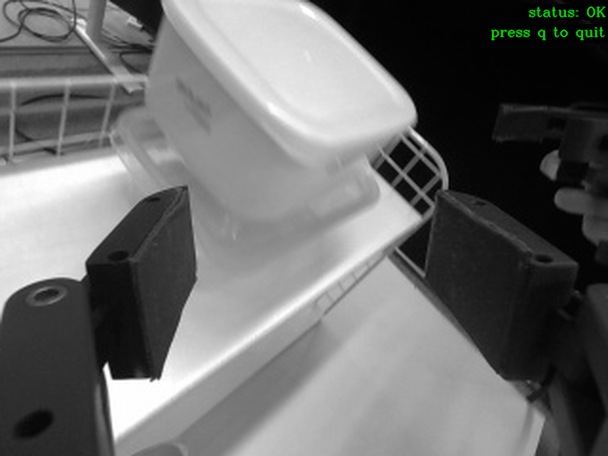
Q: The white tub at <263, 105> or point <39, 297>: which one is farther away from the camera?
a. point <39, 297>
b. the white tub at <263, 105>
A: b. the white tub at <263, 105>
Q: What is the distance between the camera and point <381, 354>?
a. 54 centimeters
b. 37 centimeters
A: a. 54 centimeters
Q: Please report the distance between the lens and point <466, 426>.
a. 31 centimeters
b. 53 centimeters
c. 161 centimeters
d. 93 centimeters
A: b. 53 centimeters
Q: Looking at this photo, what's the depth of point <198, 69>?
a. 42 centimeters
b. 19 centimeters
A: b. 19 centimeters
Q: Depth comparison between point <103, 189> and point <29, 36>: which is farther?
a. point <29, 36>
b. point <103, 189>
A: a. point <29, 36>
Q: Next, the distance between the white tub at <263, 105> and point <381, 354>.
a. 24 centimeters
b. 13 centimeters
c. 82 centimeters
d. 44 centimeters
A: d. 44 centimeters
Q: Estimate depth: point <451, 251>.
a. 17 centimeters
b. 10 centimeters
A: b. 10 centimeters
